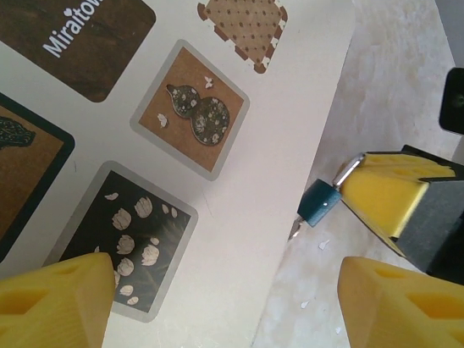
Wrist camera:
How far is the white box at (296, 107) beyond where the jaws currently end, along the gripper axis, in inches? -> approx. 3.1 inches
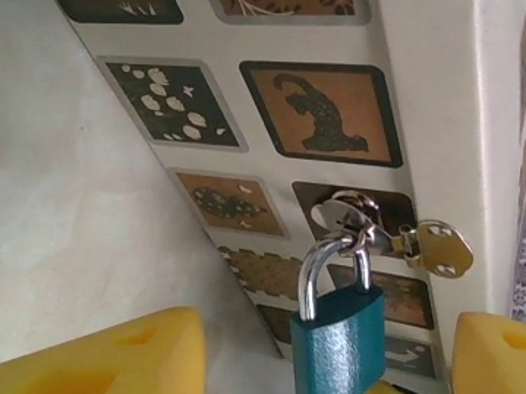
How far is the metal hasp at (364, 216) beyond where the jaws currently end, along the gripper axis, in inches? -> approx. 1.6 inches
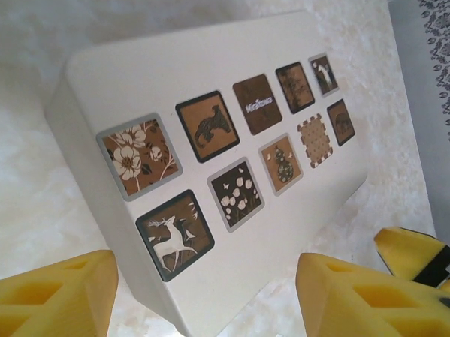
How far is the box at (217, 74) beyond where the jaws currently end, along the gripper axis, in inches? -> approx. 5.3 inches
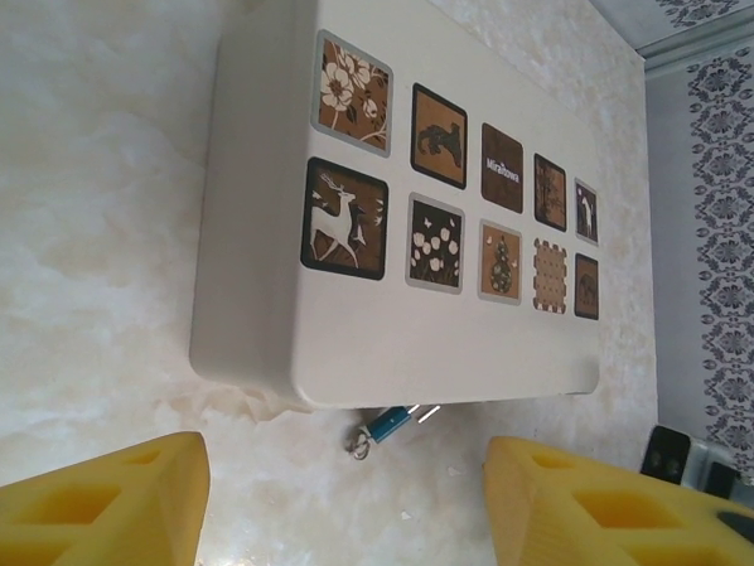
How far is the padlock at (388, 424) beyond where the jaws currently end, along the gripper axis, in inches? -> approx. 5.8 inches
